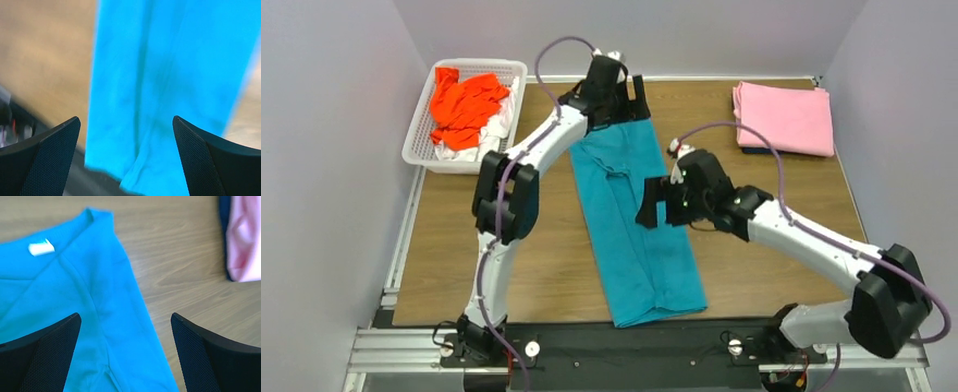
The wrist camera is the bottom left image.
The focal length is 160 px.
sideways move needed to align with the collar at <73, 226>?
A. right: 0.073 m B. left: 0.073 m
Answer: B.
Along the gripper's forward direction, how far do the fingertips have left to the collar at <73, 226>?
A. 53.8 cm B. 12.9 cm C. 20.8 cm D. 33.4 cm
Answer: B.
